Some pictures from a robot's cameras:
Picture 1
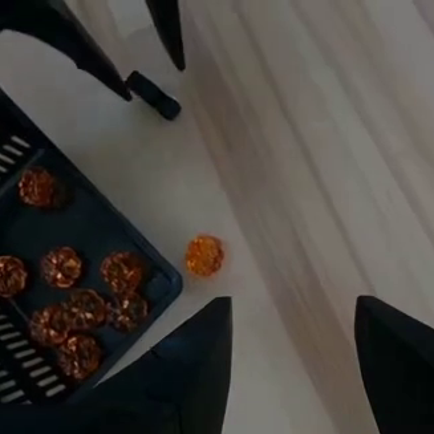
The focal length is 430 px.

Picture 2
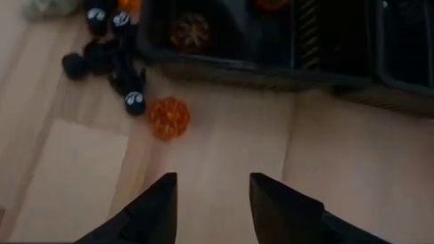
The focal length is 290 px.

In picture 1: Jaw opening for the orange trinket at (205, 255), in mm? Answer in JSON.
{"value_mm": 21}

